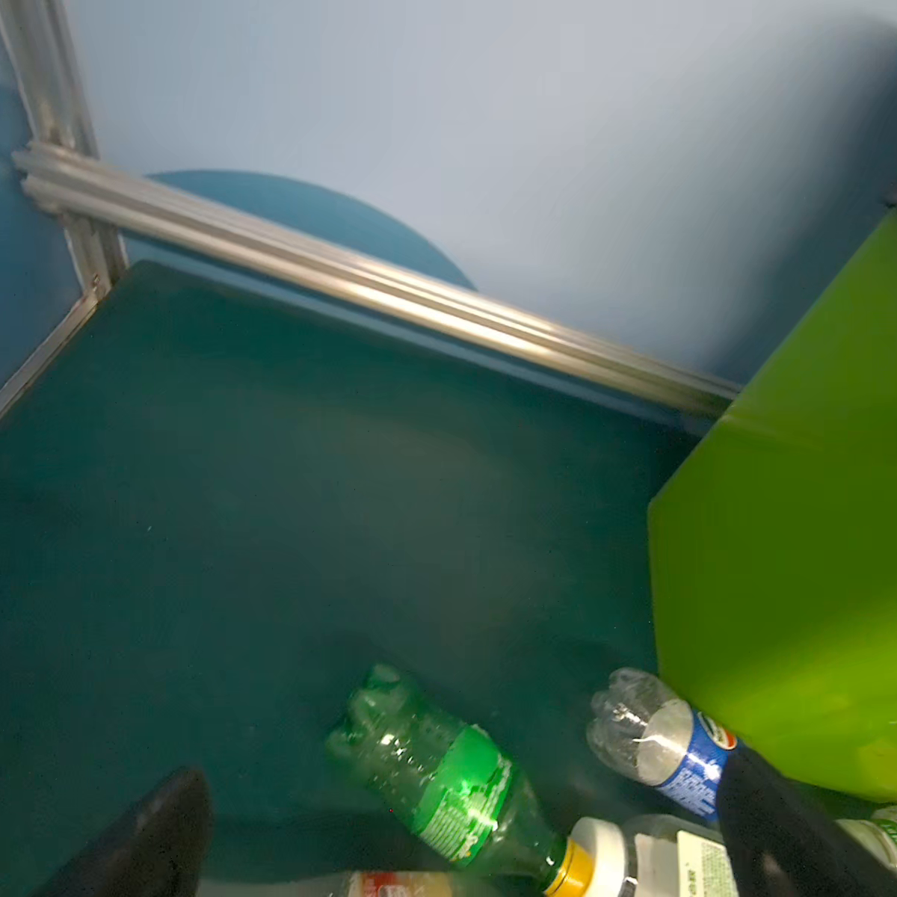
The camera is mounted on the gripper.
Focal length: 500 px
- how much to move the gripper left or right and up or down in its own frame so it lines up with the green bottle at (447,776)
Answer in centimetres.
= left: 0.3, then down: 16.2
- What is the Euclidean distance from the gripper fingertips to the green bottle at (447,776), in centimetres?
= 19.8
